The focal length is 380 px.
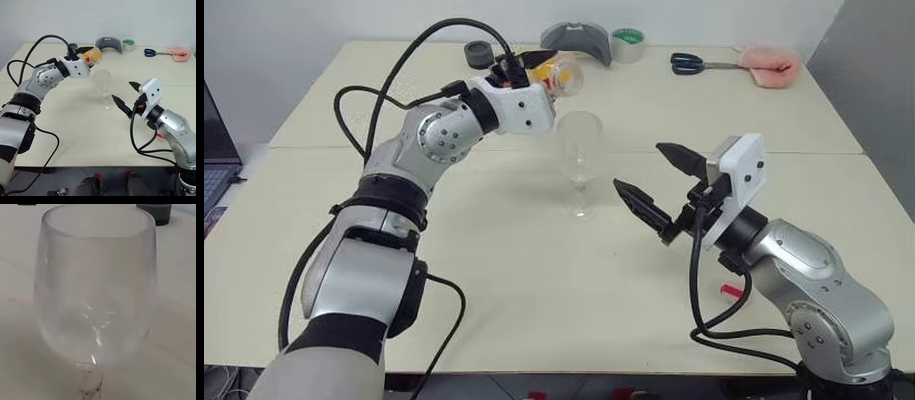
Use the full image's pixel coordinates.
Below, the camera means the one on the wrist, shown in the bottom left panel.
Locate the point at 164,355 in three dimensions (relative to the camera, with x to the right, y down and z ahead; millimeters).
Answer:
(61, 50, 357)

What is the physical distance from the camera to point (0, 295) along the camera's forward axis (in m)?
0.427

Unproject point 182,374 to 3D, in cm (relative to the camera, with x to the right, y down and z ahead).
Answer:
(7.4, 6.3, 33.8)

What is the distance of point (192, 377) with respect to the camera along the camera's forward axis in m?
0.336

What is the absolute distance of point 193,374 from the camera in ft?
1.113

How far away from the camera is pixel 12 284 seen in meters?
0.447

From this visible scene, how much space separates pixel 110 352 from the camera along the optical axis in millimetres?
203

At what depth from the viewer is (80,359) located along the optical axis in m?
0.206

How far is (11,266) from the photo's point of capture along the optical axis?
0.485 m

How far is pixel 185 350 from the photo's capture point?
1.199ft

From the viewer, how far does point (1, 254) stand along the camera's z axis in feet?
1.683
